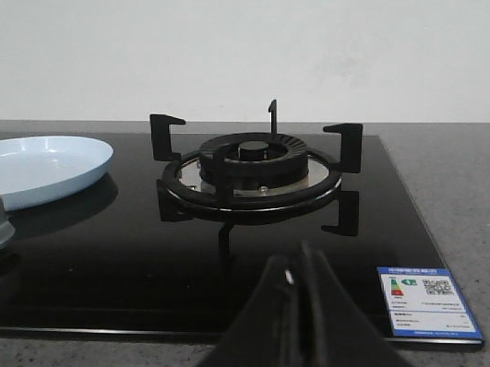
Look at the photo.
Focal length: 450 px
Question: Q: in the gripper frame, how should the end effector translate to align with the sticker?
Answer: right by 7.6 cm, then down by 9.8 cm

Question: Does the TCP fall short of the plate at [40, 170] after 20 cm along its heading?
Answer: yes

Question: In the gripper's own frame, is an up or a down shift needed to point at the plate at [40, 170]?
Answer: down

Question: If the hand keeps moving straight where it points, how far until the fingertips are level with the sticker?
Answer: 12.3 cm

